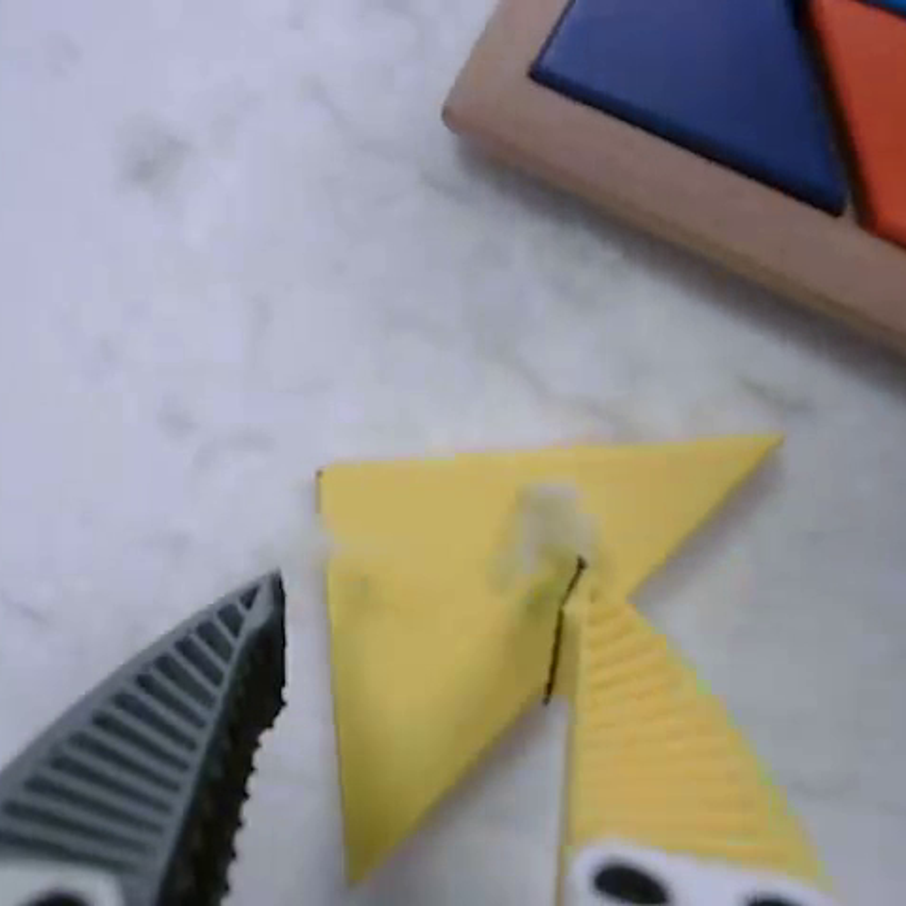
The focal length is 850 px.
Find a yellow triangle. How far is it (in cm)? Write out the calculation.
Location: (436, 659)
Edge pixels: (359, 465), (551, 647)
Size in pixels = sqrt((551 - 359)**2 + (647 - 465)**2) = 265 px
Physical size ~ 4.2 cm
Depth = focal length * physical size / size in pixels = 850 * 4.2 / 265 = 13.5 cm
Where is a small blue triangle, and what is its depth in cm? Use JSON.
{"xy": [714, 76], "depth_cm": 12.3}
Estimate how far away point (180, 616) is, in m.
0.16
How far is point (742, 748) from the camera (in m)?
0.09
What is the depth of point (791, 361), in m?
0.12
